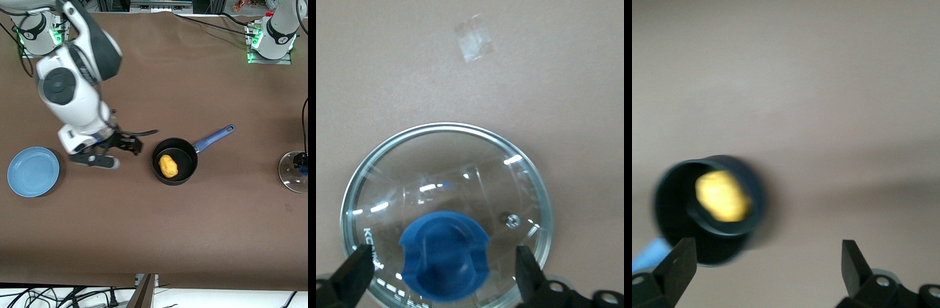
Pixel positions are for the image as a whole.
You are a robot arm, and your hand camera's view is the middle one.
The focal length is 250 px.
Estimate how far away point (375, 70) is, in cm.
18.9
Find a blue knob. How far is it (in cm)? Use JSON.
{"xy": [445, 256], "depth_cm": 16.1}
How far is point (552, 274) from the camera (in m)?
0.212
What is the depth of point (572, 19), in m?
0.187
